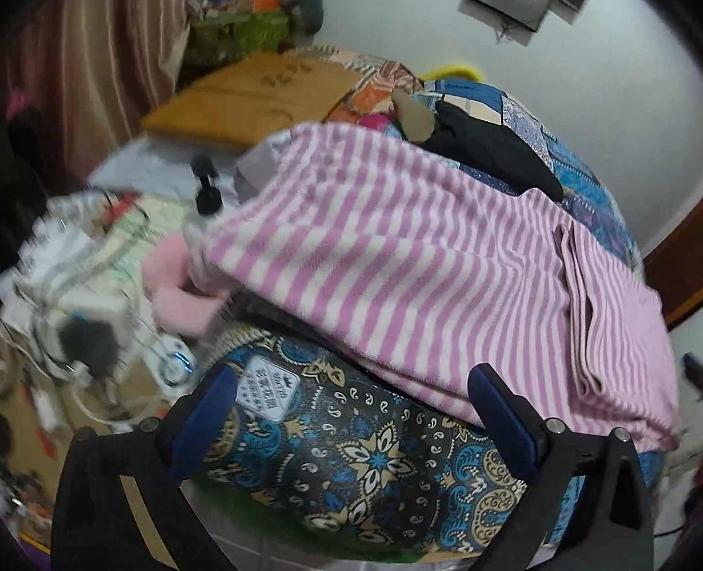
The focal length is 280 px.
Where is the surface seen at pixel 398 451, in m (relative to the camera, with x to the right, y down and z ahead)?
(0.024, 0.084, 0.122)

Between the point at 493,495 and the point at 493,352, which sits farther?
the point at 493,352

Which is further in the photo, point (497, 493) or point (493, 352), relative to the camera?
point (493, 352)

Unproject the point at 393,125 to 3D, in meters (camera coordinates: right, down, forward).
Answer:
(0.070, -0.264, 0.402)

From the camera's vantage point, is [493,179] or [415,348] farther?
[493,179]

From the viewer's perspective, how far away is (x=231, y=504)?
3.69 inches

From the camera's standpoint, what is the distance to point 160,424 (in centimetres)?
6.1

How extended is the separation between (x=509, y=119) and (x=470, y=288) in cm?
69.6

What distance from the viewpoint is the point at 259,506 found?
0.313 feet

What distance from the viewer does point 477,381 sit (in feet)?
0.32

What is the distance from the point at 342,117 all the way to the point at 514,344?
564 millimetres

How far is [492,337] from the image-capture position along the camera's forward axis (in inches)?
6.39

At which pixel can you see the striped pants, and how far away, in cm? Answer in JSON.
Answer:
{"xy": [396, 276], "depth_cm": 15.3}

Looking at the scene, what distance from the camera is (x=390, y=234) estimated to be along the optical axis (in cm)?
17.6

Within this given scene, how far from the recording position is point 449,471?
119 millimetres

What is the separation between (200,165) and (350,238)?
0.16m

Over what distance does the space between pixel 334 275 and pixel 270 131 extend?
1.192ft

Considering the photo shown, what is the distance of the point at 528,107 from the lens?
114.1 cm
